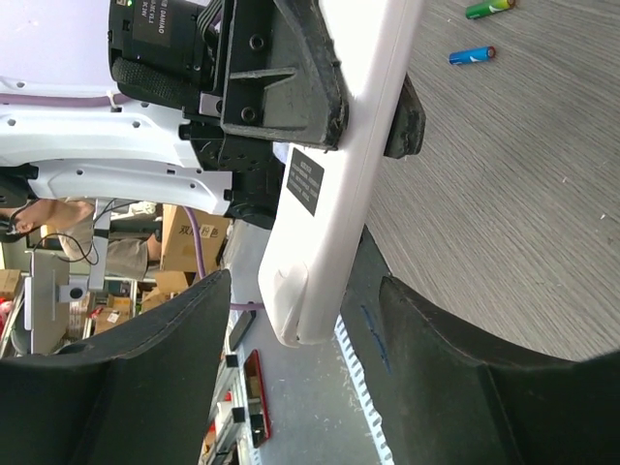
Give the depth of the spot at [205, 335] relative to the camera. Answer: Roughly 10.8 centimeters.
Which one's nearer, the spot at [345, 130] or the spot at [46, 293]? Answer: Should be the spot at [345, 130].
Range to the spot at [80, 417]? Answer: I'd estimate 5.6 centimeters.
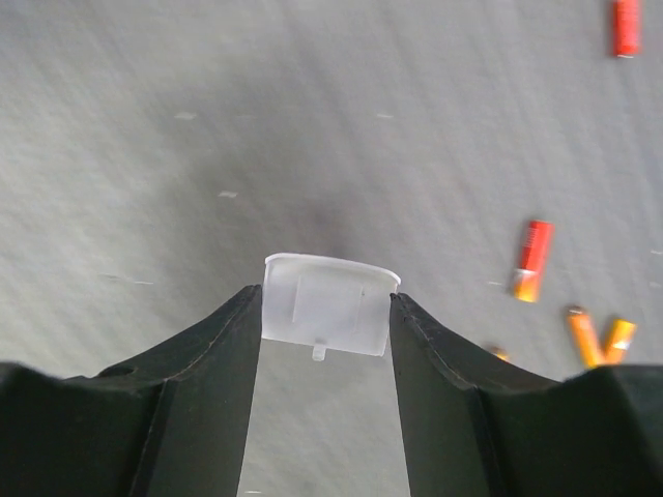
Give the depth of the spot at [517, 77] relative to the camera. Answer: Roughly 19.9 centimeters.
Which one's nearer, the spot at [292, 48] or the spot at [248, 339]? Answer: Should be the spot at [248, 339].
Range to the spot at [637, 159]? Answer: I'd estimate 23.0 centimeters.
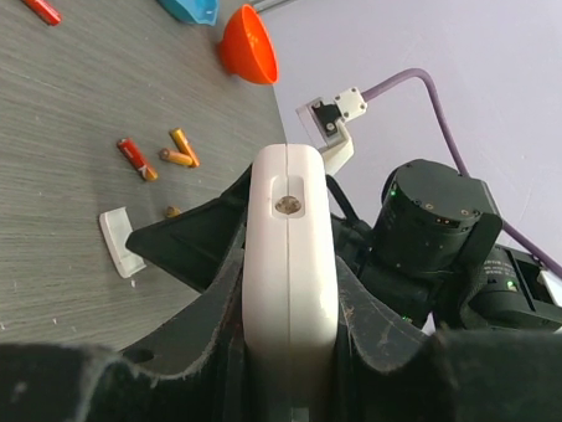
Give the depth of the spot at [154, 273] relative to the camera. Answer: Roughly 39.2 centimeters.
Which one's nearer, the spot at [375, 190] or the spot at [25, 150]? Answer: Should be the spot at [25, 150].
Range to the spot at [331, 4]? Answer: I'd estimate 93.6 centimeters.
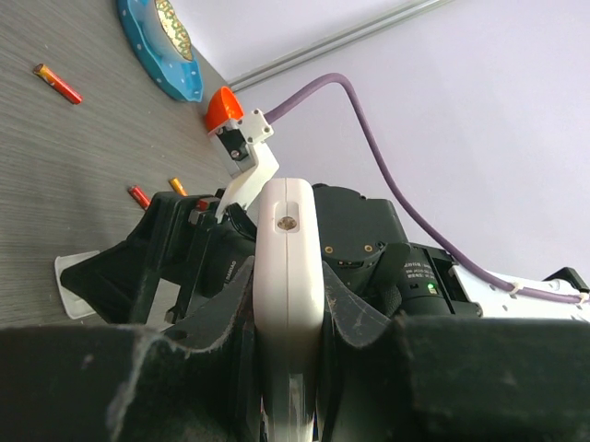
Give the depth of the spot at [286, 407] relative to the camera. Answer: Roughly 10.2 centimeters.
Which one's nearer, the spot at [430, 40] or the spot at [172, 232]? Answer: Should be the spot at [172, 232].
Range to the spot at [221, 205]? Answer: I'd estimate 25.8 centimeters.
